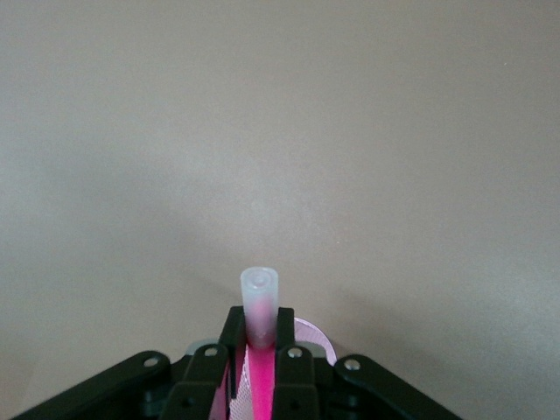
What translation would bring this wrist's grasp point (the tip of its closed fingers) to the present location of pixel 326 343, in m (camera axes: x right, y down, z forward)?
(0.044, 0.038, 0.096)

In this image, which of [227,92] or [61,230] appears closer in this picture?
[227,92]

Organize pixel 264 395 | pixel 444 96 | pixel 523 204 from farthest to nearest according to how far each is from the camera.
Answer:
1. pixel 444 96
2. pixel 523 204
3. pixel 264 395

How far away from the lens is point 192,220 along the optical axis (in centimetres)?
32.2

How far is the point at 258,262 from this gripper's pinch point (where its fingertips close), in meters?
0.14

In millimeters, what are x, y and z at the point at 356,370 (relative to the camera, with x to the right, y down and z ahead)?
(23, 50, 107)

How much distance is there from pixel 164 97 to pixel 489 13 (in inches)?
11.97

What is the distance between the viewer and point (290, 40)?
1.046ft

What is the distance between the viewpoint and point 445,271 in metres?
0.27

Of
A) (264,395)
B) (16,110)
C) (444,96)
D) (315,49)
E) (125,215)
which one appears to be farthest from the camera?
(16,110)

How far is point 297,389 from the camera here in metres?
0.09

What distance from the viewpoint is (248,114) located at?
0.32m

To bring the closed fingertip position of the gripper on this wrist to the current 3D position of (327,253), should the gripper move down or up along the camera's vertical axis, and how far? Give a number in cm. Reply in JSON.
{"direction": "up", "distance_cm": 2.8}

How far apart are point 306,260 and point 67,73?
13.09 inches

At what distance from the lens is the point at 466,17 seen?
286 mm

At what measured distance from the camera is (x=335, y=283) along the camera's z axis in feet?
0.94

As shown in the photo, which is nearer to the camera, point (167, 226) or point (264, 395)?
point (264, 395)

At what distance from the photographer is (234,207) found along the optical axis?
1.030ft

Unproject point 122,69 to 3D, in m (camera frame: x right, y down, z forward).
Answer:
(-0.170, -0.153, 0.356)

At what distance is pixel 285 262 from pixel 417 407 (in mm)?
211

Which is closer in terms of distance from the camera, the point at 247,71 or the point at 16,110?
the point at 247,71

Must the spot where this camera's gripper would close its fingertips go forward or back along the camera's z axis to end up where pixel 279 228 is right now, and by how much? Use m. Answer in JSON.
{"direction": "forward", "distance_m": 0.139}

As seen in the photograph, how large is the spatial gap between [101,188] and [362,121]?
0.27 metres

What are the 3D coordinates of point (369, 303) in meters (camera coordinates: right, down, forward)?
(0.072, 0.074, 0.280)

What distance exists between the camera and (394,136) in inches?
11.42

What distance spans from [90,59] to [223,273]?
0.28 m

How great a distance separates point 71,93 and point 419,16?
1.183ft
